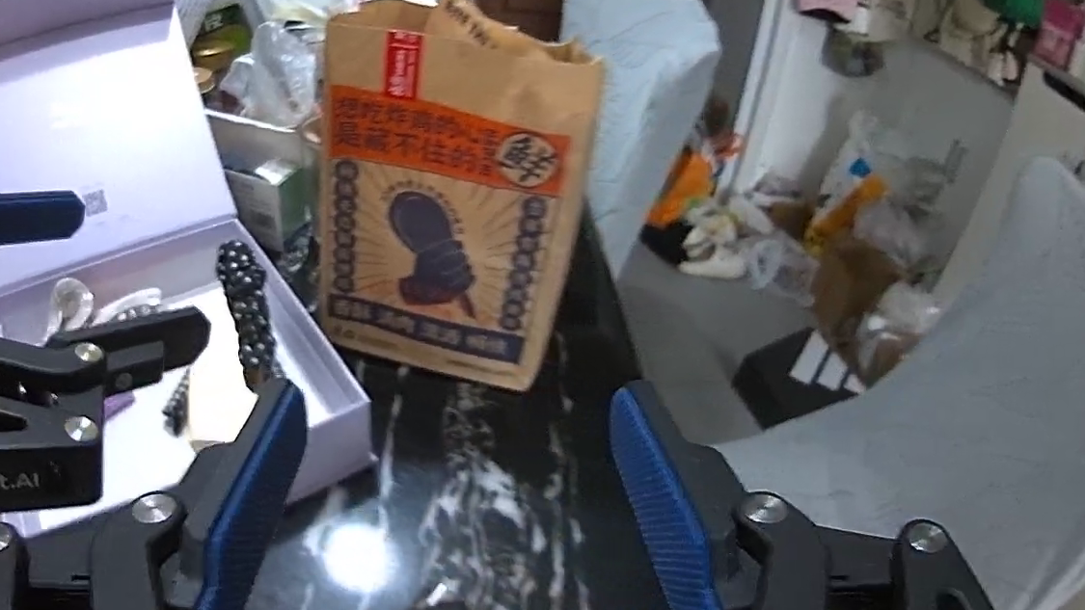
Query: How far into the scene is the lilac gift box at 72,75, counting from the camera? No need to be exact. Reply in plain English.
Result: Approximately 42 cm.
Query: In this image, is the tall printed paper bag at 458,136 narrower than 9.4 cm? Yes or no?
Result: no
